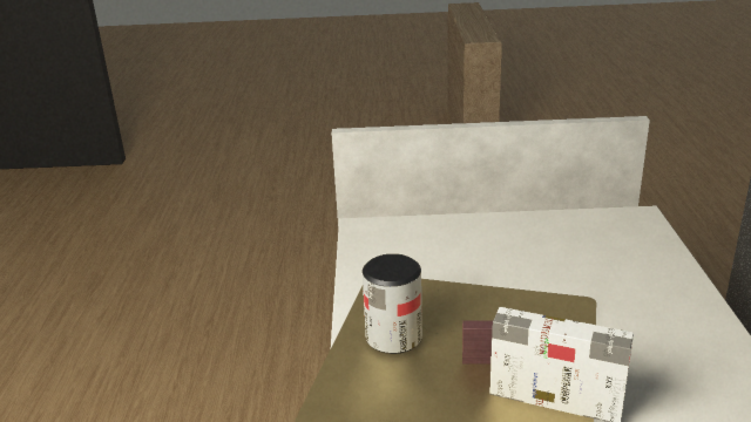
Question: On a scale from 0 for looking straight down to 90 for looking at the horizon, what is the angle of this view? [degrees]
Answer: 62

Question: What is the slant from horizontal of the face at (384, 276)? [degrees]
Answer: 2

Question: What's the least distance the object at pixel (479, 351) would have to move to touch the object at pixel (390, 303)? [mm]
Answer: 57

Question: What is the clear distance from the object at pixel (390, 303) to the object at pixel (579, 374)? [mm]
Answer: 113

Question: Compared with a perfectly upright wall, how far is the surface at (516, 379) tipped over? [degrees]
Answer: 0

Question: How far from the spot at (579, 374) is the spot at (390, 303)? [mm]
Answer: 237

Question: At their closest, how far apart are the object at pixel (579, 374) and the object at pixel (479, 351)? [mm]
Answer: 26

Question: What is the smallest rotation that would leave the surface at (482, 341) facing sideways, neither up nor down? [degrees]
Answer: 0

